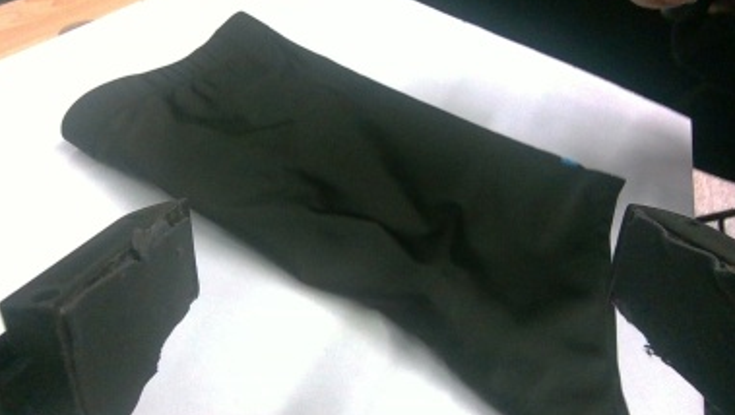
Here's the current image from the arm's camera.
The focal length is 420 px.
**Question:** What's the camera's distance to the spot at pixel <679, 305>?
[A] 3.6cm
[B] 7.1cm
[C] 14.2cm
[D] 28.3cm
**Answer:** B

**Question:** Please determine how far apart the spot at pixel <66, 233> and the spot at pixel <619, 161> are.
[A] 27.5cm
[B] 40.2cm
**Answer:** B

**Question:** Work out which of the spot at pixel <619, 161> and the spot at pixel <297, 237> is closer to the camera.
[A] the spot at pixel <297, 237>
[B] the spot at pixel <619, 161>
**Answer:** A

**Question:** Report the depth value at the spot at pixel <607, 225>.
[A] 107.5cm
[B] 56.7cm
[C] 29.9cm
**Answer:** C

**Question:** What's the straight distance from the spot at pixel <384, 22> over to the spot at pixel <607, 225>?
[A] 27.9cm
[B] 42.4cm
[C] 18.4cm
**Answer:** A

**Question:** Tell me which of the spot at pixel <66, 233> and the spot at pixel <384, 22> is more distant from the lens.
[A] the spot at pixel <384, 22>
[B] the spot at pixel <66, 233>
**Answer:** A

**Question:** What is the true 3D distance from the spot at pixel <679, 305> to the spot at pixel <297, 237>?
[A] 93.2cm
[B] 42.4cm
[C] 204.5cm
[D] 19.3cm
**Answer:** D

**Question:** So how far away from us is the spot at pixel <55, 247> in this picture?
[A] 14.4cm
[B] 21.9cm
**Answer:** B

